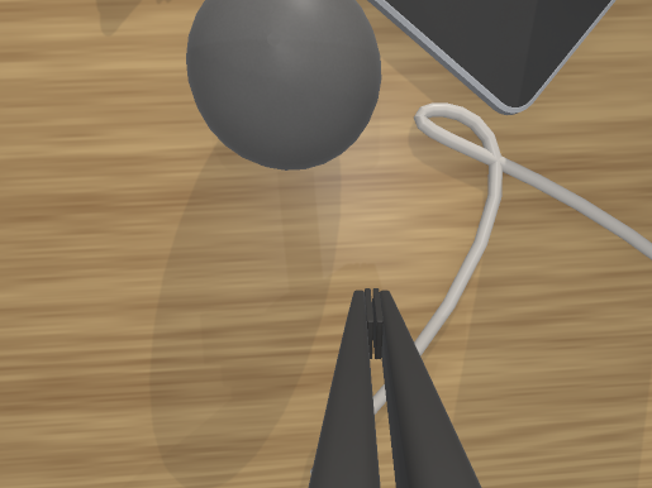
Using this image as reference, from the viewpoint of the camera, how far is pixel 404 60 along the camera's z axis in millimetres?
169

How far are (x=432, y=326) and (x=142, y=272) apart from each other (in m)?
0.136

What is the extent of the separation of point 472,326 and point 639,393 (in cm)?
9.4

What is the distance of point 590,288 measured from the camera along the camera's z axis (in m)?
0.181

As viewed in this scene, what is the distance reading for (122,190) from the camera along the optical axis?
7.07 inches

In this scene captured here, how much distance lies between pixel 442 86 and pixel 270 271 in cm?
11.5

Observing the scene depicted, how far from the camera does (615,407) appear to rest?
0.189m

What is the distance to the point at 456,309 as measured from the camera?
0.604 feet

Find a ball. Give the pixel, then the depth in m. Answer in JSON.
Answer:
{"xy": [284, 66], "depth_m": 0.108}

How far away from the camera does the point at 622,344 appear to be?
0.185m

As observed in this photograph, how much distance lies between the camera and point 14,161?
0.587ft

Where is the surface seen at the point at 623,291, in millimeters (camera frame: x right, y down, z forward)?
(145, 23, 181)

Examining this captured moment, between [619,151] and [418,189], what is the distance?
9.6 cm

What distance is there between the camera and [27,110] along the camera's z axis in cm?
17.6

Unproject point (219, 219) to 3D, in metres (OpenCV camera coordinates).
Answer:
(-0.048, -0.011, 0.180)
